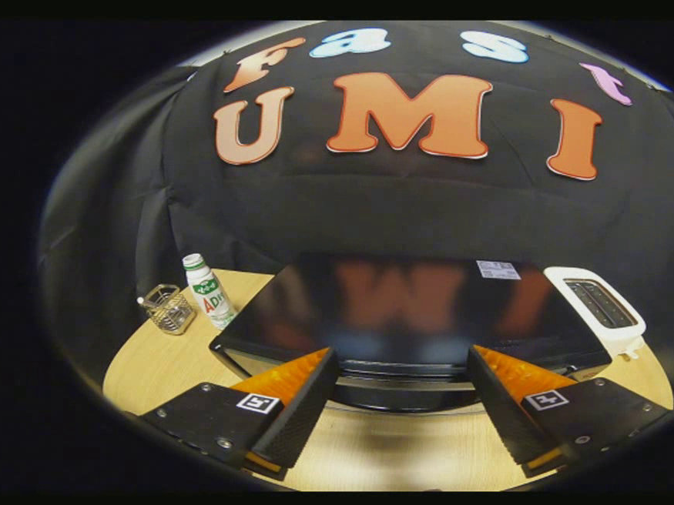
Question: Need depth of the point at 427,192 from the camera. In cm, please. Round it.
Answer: 55

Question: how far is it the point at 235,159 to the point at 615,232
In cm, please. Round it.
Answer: 117

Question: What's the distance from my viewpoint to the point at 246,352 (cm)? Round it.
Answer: 19

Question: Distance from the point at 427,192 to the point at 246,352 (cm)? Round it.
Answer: 53

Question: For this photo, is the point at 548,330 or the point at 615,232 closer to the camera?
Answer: point at 548,330

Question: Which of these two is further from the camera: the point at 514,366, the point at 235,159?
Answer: point at 235,159

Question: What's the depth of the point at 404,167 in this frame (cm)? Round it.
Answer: 54

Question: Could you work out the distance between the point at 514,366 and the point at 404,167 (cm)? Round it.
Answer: 54

